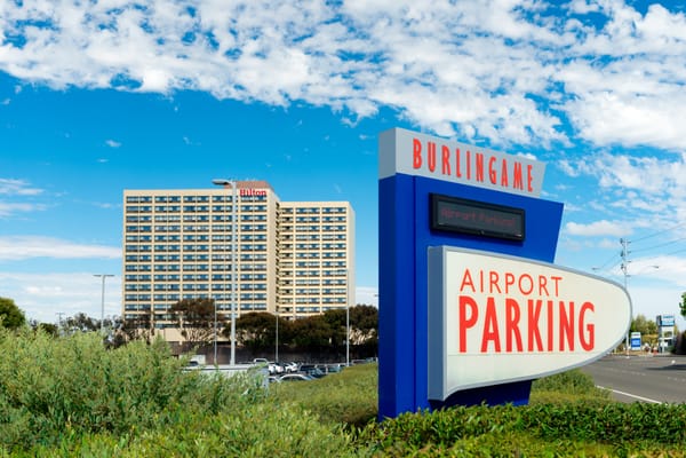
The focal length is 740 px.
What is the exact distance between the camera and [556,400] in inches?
539

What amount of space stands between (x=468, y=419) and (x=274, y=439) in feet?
12.3

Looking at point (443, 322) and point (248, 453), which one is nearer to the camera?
point (248, 453)

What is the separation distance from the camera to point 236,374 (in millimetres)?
8141

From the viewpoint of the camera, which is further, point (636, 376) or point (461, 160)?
point (636, 376)

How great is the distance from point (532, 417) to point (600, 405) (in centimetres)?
393

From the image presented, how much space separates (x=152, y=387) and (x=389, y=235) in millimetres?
4213

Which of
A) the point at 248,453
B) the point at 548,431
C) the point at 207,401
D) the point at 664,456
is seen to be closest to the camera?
the point at 248,453

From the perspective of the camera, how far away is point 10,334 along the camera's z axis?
12.3 metres

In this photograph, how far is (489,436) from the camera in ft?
25.0

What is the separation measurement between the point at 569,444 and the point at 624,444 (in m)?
1.56

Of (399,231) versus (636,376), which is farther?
(636,376)

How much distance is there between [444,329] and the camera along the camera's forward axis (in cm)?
1063

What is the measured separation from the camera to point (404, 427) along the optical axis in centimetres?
793

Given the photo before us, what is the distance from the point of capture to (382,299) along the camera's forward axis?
34.8ft

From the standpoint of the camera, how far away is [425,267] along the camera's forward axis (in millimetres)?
10805

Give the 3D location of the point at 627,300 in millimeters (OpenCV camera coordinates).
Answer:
(5440, 1368, 14219)

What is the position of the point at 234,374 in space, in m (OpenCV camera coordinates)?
(-1.18, 1.60, 8.13)

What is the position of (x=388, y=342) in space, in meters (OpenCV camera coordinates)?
(0.63, 1.60, 10.43)

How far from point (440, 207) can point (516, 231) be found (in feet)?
6.71

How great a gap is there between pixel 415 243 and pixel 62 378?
5159mm

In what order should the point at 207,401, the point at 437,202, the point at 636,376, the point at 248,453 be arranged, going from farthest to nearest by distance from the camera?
the point at 636,376, the point at 437,202, the point at 207,401, the point at 248,453

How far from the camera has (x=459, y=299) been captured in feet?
36.0
